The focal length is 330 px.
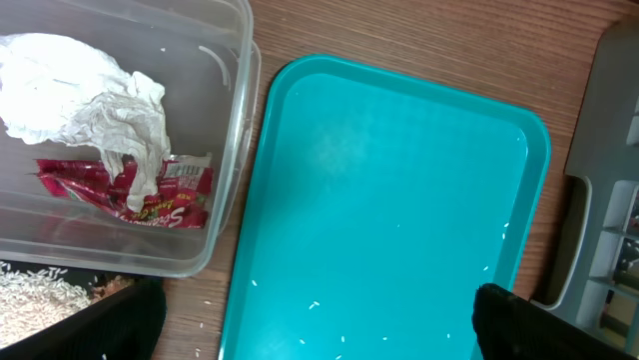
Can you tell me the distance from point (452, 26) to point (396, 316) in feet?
1.020

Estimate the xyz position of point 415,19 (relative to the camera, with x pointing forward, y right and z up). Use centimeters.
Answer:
(31.8, 9.4, 15.9)

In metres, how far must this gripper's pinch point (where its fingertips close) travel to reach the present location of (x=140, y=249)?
0.179

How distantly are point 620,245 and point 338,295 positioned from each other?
0.935ft

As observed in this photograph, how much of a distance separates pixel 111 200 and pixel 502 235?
0.392 metres

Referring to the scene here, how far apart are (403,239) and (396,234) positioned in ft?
0.033

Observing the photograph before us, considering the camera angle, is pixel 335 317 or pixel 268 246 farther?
pixel 335 317

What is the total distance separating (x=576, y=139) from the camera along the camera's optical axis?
14.38 inches

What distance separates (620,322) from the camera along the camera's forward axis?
1.023 feet

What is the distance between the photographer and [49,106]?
245mm

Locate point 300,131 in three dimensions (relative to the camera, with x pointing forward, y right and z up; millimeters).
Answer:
(311, -20, 48)

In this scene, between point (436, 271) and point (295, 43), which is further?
point (436, 271)

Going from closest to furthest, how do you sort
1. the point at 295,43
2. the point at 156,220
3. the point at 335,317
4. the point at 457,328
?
the point at 156,220 → the point at 295,43 → the point at 335,317 → the point at 457,328

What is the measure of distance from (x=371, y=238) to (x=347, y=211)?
0.040m

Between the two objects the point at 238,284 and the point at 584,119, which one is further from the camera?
the point at 584,119

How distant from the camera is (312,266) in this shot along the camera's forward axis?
0.332 meters

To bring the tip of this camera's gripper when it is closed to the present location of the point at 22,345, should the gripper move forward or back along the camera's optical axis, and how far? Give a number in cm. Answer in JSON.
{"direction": "back", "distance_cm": 3.8}

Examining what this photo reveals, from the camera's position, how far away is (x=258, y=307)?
0.327 metres

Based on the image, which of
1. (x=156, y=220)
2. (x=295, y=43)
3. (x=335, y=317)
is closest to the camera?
(x=156, y=220)

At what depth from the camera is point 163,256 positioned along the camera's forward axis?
0.721 ft

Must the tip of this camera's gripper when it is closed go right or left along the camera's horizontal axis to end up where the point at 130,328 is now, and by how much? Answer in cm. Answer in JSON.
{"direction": "left", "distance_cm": 4.6}

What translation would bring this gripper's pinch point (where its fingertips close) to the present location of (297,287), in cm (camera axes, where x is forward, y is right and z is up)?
(23.6, -2.4, -7.5)

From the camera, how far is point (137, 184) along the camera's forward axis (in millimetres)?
257

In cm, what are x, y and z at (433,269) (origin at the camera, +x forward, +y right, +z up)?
(35.7, 12.4, -9.7)

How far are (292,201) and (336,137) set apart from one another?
0.251 feet

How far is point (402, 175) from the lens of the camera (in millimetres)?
336

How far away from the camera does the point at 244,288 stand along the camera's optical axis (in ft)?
1.054
